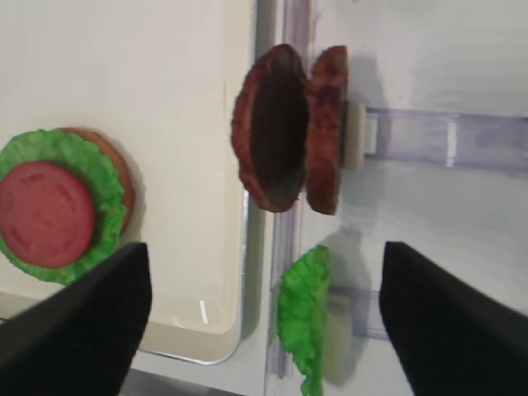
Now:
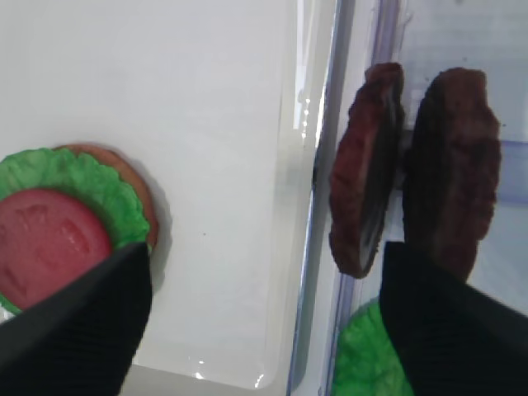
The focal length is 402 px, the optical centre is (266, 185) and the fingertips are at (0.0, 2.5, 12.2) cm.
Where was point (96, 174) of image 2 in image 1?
[81, 149]
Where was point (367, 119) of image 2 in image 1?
[252, 79]
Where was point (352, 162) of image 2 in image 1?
[241, 109]
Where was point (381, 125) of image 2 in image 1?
[263, 84]
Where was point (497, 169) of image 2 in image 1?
[339, 110]
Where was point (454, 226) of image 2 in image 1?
[313, 152]
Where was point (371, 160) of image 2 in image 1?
[254, 106]
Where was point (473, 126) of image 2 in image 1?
[321, 79]
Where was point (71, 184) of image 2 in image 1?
[62, 157]
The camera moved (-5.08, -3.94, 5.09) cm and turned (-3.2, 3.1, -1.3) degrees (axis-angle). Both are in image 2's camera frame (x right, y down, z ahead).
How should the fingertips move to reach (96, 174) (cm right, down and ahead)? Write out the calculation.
Same point in image 1: (81, 149)
Lens distortion: small
Corrected for the turn = (81, 149) rotated by (3.2, -3.1, 1.3) degrees = (54, 120)
Parallax in y = 120 - 174 = -54 px
Pixels from centre = 120 - 185 = -65 px
Depth = (focal length × move down - pixels from centre × move ahead) / parallax = (402 × (-3.94) - (-65) × 5.09) / (-54) = (-1583.88 - (-330.85)) / (-54) = -1253.03 / (-54) = 23.2 cm
Right of the camera = (x - centre x) × depth / focal length = (96 - 266) × 23.2 / 402 = -9.8 cm
Down from the camera = (y - centre y) × depth / focal length = (174 - 185) × 23.2 / 402 = -0.6 cm
From the fingertips = (right, down, depth) - fingertips = (-9.8, -0.6, 23.2) - (0.0, 2.5, 12.2) = (-9.8, -3.1, 11.0) cm
Would the fingertips close on that exact spot? no
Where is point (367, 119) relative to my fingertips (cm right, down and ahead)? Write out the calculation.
Same point in image 1: (252, 79)
Lens distortion: small
Corrected for the turn = (252, 79) rotated by (3.2, -3.1, 1.3) degrees = (232, 54)
Parallax in x = 232 - 367 = -135 px
Pixels from centre = 232 - 266 = -34 px
Depth = (focal length × move right - pixels from centre × move ahead) / parallax = (402 × (-5.08) - (-34) × 5.09) / (-135) = (-2042.16 - (-173.06)) / (-135) = -1869.1 / (-135) = 13.8 cm
Right of the camera = (x - centre x) × depth / focal length = (367 - 266) × 13.8 / 402 = 3.5 cm
Down from the camera = (y - centre y) × depth / focal length = (119 - 185) × 13.8 / 402 = -2.3 cm
From the fingertips = (right, down, depth) - fingertips = (3.5, -2.3, 13.8) - (0.0, 2.5, 12.2) = (3.5, -4.8, 1.6) cm
Would the fingertips close on that exact spot? no
